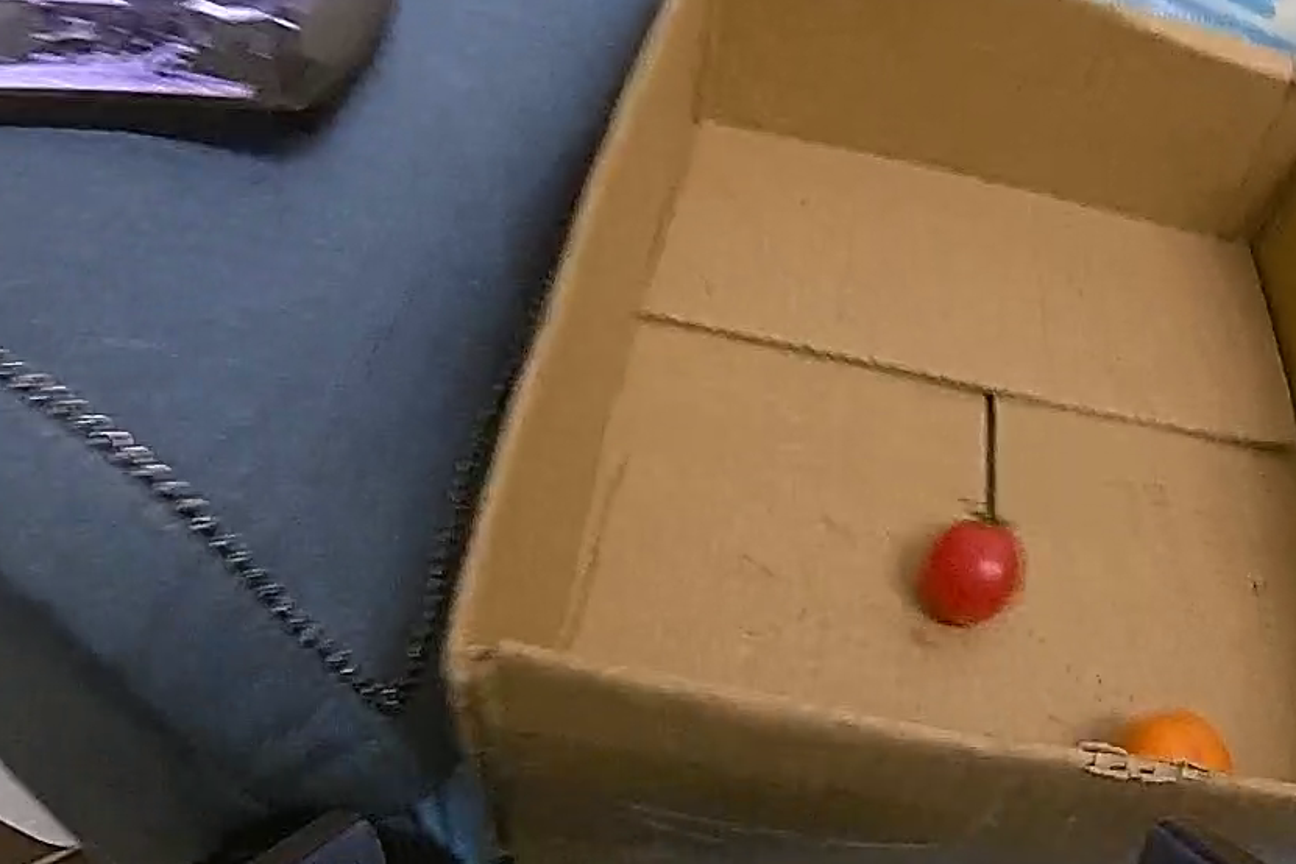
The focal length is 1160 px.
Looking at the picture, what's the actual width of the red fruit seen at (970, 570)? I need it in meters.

0.030 m

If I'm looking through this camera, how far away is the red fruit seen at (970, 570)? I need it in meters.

0.345 m

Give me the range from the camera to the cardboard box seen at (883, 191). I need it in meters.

0.475 m

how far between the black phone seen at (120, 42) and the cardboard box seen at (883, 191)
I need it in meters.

0.313 m

